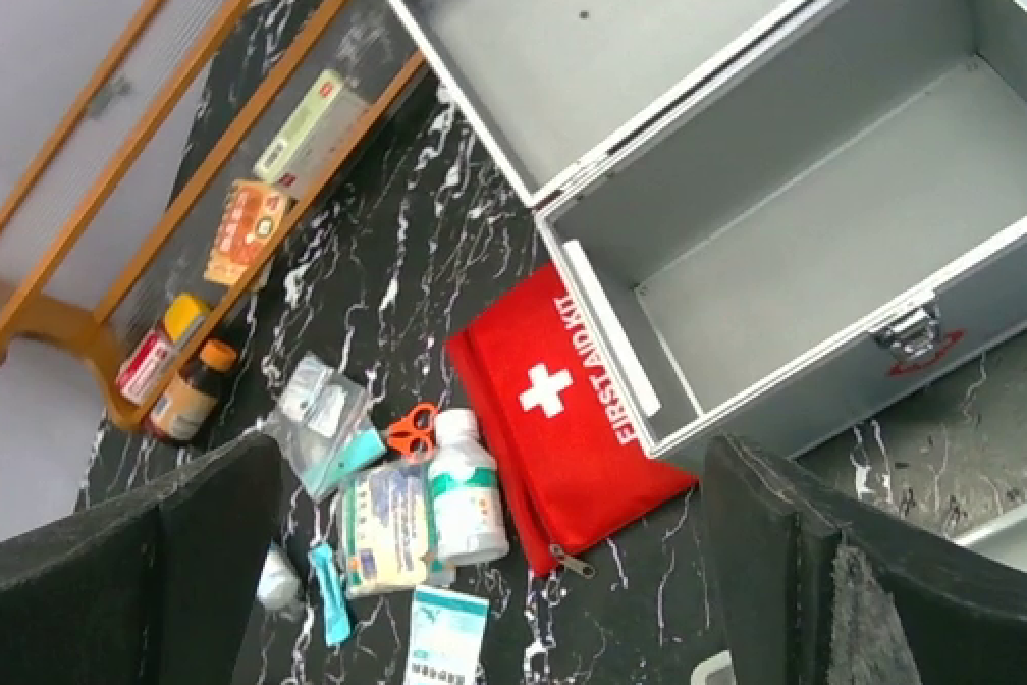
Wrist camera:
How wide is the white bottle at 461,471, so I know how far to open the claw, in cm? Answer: Around 4.2 centimetres.
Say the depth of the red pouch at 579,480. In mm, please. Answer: Around 490 millimetres.
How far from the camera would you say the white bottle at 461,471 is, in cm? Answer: Around 52.0 centimetres.
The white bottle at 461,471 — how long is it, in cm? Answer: Around 10.2 centimetres.
